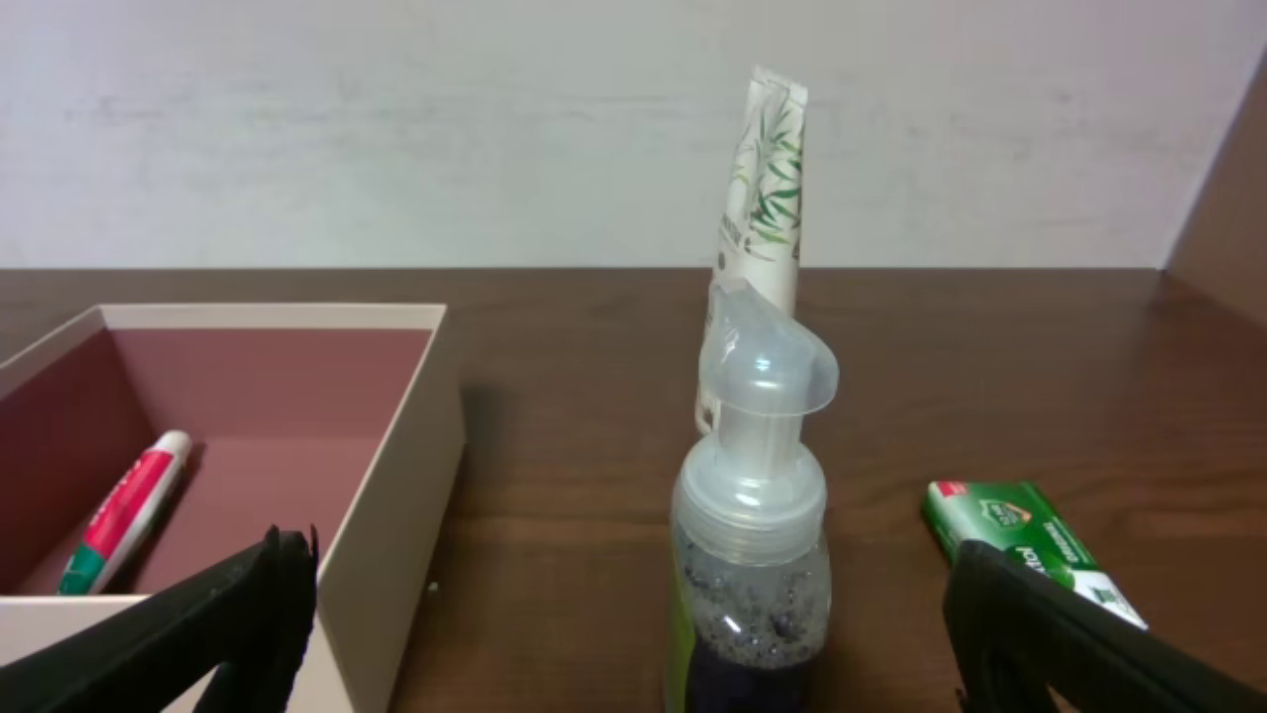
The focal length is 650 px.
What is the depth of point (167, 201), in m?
0.578
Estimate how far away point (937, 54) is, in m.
0.527
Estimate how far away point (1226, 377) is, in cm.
45.8
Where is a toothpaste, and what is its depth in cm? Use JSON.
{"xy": [129, 508], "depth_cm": 30.9}
